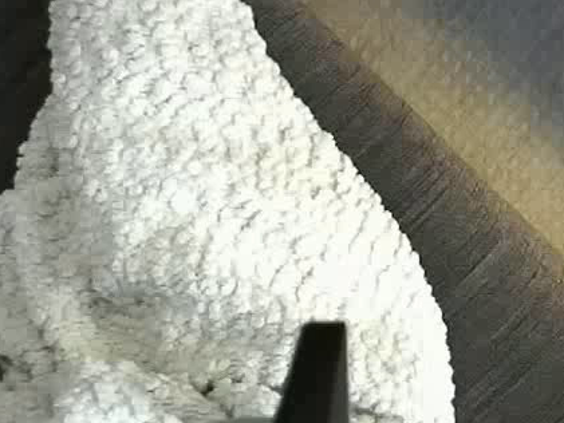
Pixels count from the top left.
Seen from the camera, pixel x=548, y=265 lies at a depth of 78 cm.
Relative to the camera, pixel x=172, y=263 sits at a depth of 64 cm.
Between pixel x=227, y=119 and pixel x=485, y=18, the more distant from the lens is pixel x=485, y=18.
